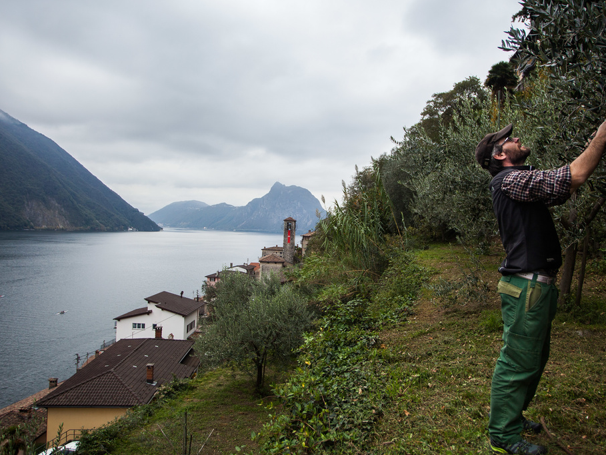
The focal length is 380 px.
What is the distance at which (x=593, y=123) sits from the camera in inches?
122

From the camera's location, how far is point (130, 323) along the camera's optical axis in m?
42.8

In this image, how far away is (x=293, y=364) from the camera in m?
17.3

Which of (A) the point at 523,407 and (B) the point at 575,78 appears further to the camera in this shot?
(B) the point at 575,78

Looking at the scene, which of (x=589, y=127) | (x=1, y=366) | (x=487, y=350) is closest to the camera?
(x=589, y=127)

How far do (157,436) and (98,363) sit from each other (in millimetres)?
15848

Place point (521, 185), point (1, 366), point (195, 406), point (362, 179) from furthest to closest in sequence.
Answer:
1. point (1, 366)
2. point (362, 179)
3. point (195, 406)
4. point (521, 185)

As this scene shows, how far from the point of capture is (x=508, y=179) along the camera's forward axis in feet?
7.88

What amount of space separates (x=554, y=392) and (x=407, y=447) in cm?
160

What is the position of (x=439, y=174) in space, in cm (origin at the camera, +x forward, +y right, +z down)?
(769, 288, -110)

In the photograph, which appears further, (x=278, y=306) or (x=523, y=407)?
(x=278, y=306)

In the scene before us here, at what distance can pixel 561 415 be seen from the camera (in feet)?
9.98

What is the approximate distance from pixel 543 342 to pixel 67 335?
5041 cm

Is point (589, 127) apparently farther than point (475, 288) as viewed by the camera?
No

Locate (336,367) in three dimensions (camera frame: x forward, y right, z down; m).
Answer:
(5.25, 0.48, 1.95)

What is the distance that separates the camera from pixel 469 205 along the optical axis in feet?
21.3

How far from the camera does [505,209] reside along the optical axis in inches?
99.3

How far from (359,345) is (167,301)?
42.4 metres

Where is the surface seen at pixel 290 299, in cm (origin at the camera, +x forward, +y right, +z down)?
(1795, -52, 344)

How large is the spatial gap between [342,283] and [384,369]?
554 cm

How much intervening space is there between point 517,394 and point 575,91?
2702 mm

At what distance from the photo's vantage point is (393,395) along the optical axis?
416 cm

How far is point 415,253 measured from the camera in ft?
40.7
